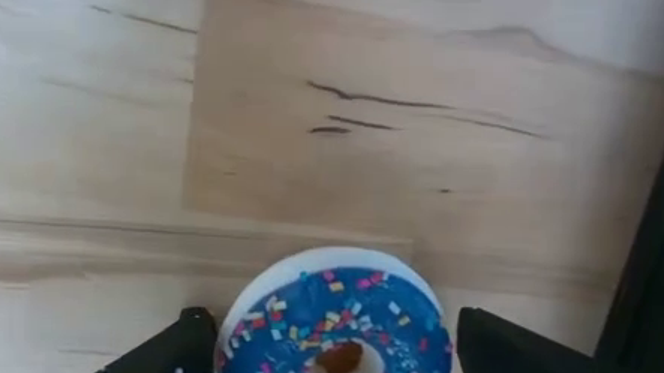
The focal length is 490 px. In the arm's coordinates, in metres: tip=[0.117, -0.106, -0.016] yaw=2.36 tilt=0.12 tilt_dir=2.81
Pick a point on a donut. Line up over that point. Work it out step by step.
Donut: at (305, 358)
Where the gripper would land: (338, 325)
Error right in the image: about -0.009 m
Error up in the image: about 0.001 m
Image right, in the arm's axes = (cos(yaw), sin(yaw)) = (cos(2.36), sin(2.36)) = (-0.710, 0.704)
Image up, in the arm's axes = (-sin(yaw), cos(yaw)) = (-0.704, -0.710)
Move = error right * image right + error up * image up = -0.009 * (-0.710, 0.704) + 0.001 * (-0.704, -0.710) = (0.006, -0.007) m
Goal = tip + move = (0.117, -0.106) + (0.006, -0.007) = (0.123, -0.113) m
Distance to move = sqrt(0.006^2 + (-0.007)^2) = 0.009 m
Lined up before the move (within 0.02 m)? 0.009 < 0.02, so yes
